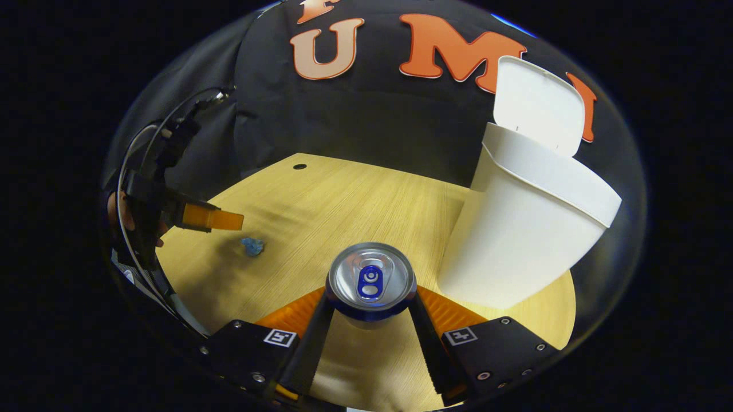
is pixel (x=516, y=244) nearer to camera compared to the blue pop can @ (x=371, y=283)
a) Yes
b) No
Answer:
b
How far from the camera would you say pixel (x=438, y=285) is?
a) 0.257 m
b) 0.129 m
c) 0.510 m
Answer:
a
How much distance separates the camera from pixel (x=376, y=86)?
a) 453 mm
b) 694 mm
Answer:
a
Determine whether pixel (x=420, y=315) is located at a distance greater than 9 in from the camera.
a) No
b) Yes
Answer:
a
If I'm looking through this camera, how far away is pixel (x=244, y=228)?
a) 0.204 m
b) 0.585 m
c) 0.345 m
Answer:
c
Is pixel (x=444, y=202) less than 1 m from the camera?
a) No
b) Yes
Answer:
b
